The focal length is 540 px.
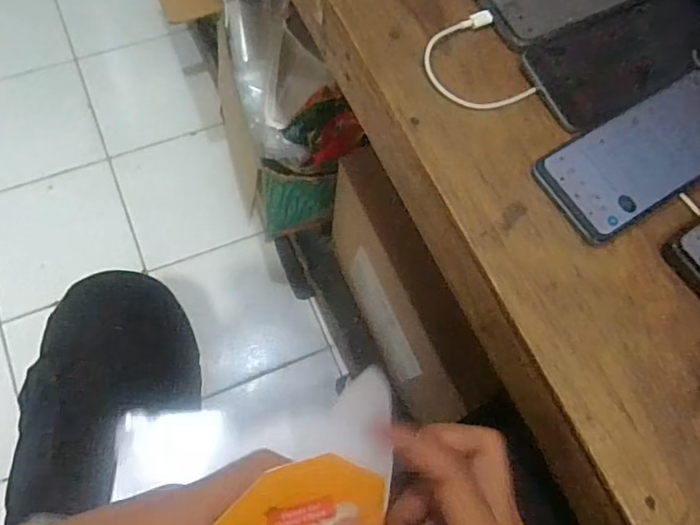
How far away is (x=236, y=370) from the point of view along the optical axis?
1129 mm

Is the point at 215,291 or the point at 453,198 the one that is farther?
the point at 215,291

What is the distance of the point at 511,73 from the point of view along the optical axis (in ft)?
1.403

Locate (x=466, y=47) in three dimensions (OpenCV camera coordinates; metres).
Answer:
(0.091, -0.169, 0.434)

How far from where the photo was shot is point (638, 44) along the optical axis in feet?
1.425

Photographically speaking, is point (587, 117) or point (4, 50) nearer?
point (587, 117)

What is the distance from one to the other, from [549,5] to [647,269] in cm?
22.8

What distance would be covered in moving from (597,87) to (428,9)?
145mm

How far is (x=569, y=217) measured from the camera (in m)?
0.382

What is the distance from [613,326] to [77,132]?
125.2cm

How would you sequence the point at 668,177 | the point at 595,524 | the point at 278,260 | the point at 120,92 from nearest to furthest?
the point at 595,524
the point at 668,177
the point at 278,260
the point at 120,92

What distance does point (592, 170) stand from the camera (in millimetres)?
391

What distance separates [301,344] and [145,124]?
64.5cm

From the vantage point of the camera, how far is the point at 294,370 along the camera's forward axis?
44.57 inches

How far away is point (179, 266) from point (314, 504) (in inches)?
38.95

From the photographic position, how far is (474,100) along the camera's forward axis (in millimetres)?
419

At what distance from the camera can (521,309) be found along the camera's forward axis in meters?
0.360

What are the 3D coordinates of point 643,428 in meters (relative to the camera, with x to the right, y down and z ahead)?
(0.182, 0.103, 0.336)

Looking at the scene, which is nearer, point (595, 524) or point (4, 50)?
point (595, 524)

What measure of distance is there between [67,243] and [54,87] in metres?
0.412

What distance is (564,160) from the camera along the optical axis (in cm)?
39.5

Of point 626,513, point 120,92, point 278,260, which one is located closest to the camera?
point 626,513

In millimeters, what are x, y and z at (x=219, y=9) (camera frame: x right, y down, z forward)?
(-228, -440, 958)
